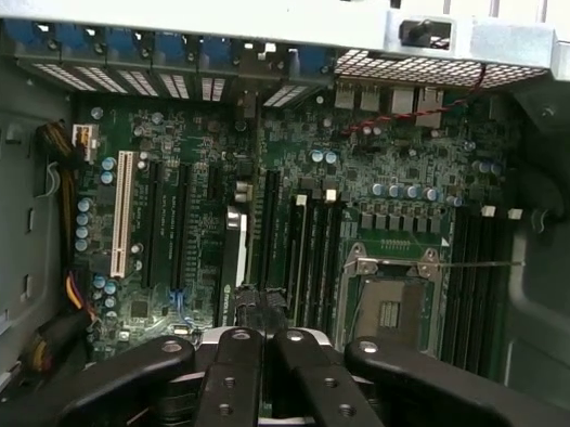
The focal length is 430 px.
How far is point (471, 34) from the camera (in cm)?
15.8
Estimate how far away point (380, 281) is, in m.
0.311
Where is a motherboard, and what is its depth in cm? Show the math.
Location: (325, 205)
Edges: (76, 222), (506, 218)
Apparent size = √((506 - 76)² + (222 - 218)²) = 430 px
True size ≈ 30.4 cm
Depth = focal length · true size / apparent size = 430 · 30.4 / 430 = 30.4 cm
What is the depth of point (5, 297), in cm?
21.7
